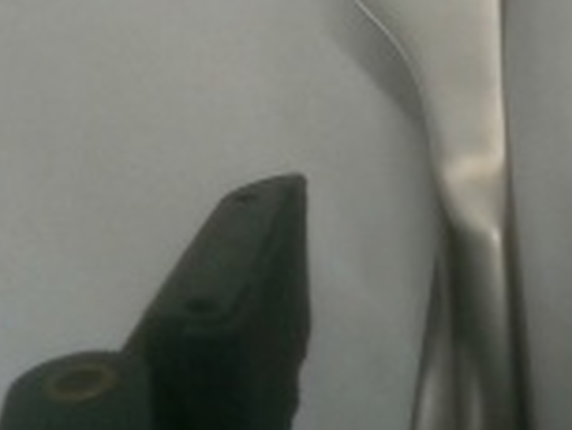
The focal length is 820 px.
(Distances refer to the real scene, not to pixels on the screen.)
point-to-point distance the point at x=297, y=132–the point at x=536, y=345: 5 cm
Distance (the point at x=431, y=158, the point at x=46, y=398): 7 cm
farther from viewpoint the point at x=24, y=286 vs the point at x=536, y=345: The point at x=24, y=286
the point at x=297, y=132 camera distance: 13 cm
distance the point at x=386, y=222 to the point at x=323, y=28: 3 cm
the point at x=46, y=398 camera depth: 7 cm
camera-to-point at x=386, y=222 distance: 13 cm
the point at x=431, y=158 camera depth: 12 cm
